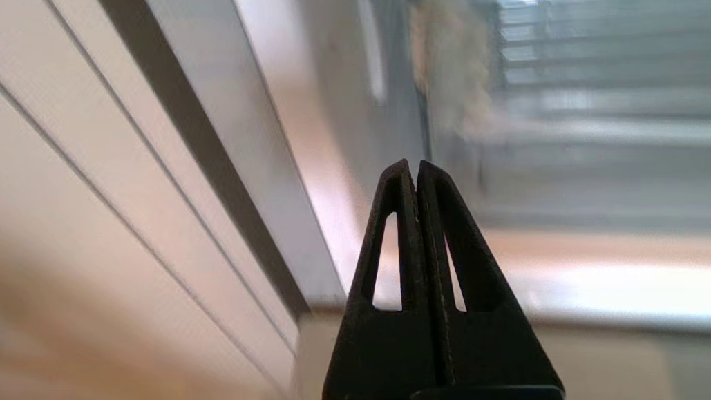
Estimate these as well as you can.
**how much further back is the point at (52, 287) compared to the point at (21, 31)
(in mm) A rough figure will do. Digits only.**
228

**How far off is the point at (101, 190) from whoever took this picture? (in mm) A rough figure will do. Digits only.**
283

**Length of the straight line joining the point at (34, 134) and the point at (279, 140)? (in mm) A rough figure will do. Digits only.**
148

**Is the point at (279, 140) located more distant from the camera compared to the point at (109, 266)?**
nope

**does the camera sit more than 500 millimetres from the point at (34, 134)**
nope

**Report the depth value at the point at (17, 153). (in mm) A rough figure will do. Digits only.**
264

**what's the real distance the point at (109, 266) to the point at (17, 153)
(in mm) A rough figure will do. Digits only.**
130

